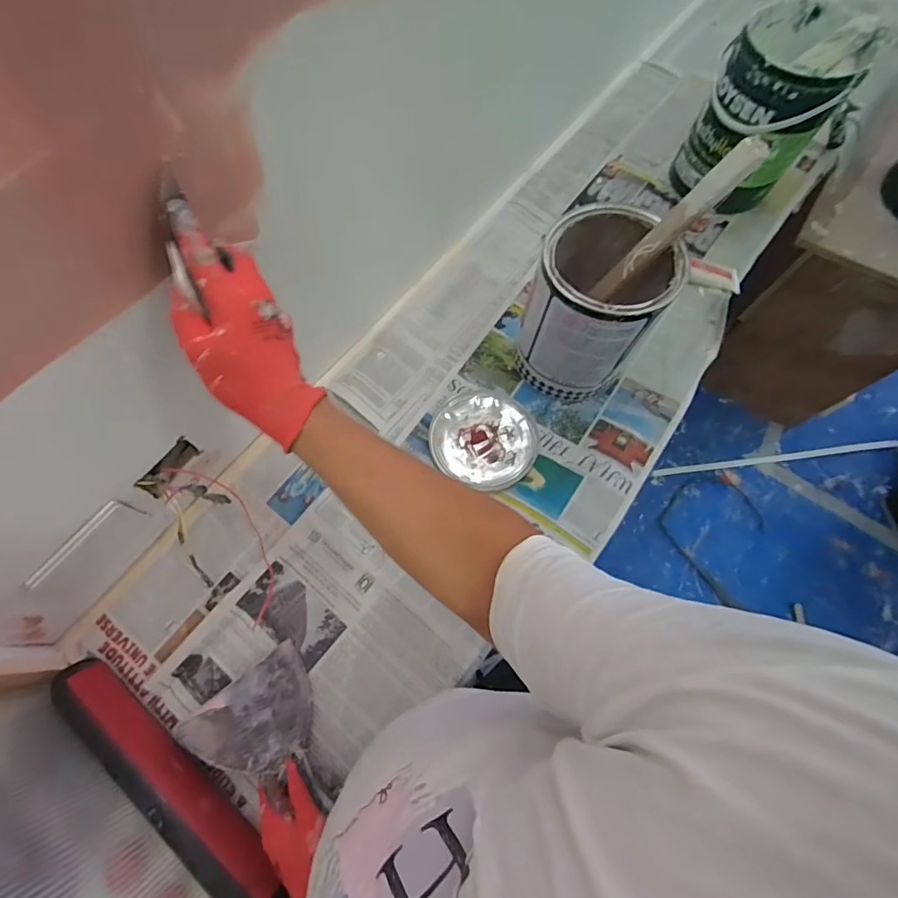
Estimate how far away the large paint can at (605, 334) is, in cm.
63.2
